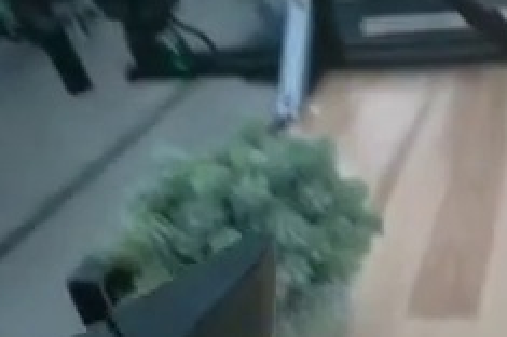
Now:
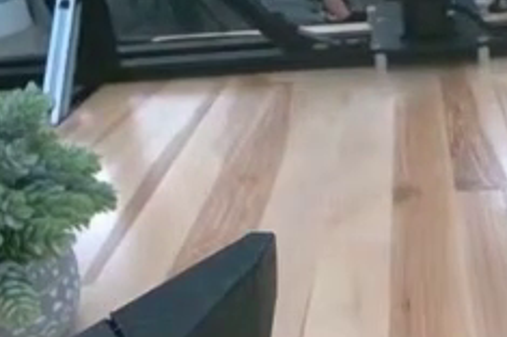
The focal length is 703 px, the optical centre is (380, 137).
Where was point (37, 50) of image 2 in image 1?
[269, 37]
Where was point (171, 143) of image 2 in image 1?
[400, 144]
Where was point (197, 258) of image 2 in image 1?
[440, 267]
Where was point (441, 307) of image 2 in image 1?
out of view
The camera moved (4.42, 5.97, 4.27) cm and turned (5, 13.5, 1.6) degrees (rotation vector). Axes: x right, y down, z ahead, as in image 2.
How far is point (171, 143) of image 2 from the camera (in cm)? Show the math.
In image 1: (400, 144)
Lens distortion: small
With the camera's turn undone = (400, 144) rotated by (-5, -13.5, -1.6) degrees = (233, 208)
Shift in y = 208 − 143 = 65 px
Pixels from centre = 208 − 137 = 71 px
Depth = (focal length × move down − pixels from centre × move ahead) / shift = (703 × 5.97 − 71 × 4.27) / 65 = (4196.91 − 303.17) / 65 = 3893.74 / 65 = 59.9 cm
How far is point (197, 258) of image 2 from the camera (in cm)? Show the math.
In image 1: (440, 267)
Lens distortion: small
With the camera's turn undone = (440, 267) rotated by (-5, -13.5, -1.6) degrees = (277, 334)
Shift in x = 277 − 197 = 80 px
Pixels from centre = 277 − 380 = -103 px
Depth = (focal length × move right − pixels from centre × move ahead) / shift = (703 × 4.42 − (-103) × 4.27) / 80 = (3107.26 − (-439.81)) / 80 = 3547.07 / 80 = 44.3 cm
